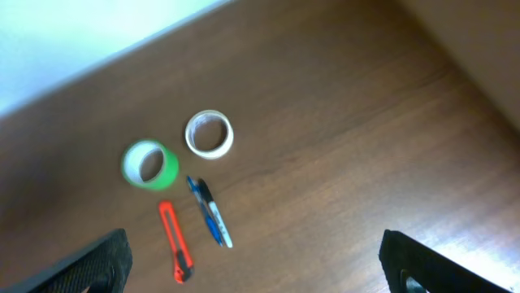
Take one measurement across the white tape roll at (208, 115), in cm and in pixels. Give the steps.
Physical span ~ 9.9 cm
Edges: (192, 117), (226, 151)
Span in the image = sqrt((226 - 192)**2 + (151 - 117)**2) = 48 px
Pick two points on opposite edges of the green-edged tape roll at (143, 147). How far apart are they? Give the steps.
Physical span ~ 10.1 cm
Edges: (122, 165), (178, 165)
Span in the image = 178 - 122 = 56 px
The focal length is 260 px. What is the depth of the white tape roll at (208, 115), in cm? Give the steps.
Depth = focal length * physical span / span in the image = 260 * 9.9 / 48 = 53.6 cm
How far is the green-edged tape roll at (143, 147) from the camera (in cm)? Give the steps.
Depth = focal length * physical span / span in the image = 260 * 10.1 / 56 = 46.9 cm
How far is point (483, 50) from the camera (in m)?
0.474
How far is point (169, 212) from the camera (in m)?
0.495
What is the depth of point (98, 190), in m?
0.530
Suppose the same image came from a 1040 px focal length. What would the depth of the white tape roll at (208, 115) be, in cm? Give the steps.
Depth = focal length * physical span / span in the image = 1040 * 9.9 / 48 = 214.5 cm
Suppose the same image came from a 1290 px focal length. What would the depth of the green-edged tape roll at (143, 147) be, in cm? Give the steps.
Depth = focal length * physical span / span in the image = 1290 * 10.1 / 56 = 232.7 cm
